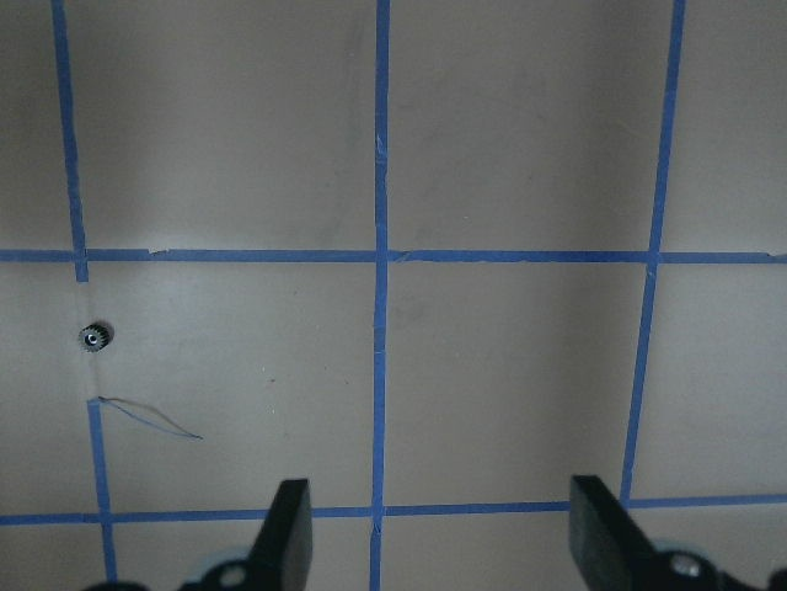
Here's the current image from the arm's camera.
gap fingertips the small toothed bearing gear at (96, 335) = 40.8 centimetres
